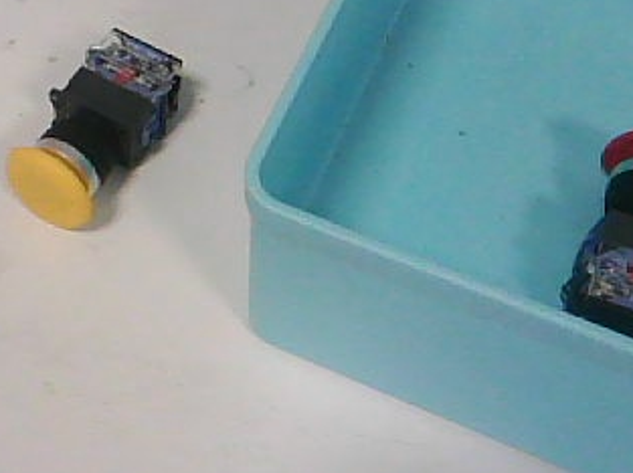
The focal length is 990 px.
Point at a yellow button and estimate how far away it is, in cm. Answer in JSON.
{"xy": [51, 186], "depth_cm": 37.1}
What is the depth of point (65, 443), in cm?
35.6
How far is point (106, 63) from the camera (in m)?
0.391
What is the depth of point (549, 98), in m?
0.425
